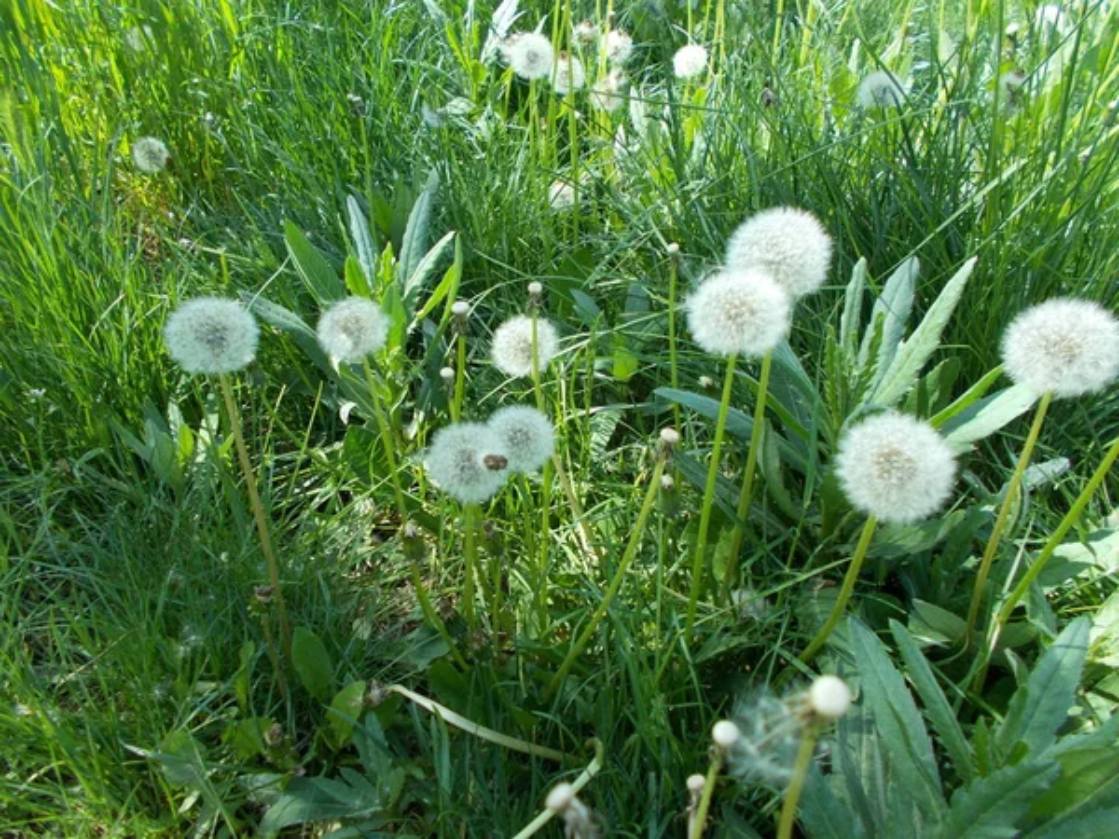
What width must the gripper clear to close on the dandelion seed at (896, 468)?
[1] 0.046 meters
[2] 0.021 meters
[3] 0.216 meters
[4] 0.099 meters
[1]
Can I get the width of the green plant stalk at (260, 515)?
0.005 meters
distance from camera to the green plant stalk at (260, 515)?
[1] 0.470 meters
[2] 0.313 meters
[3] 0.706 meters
[3]
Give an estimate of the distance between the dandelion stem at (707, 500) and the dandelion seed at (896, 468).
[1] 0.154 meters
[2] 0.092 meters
[2]
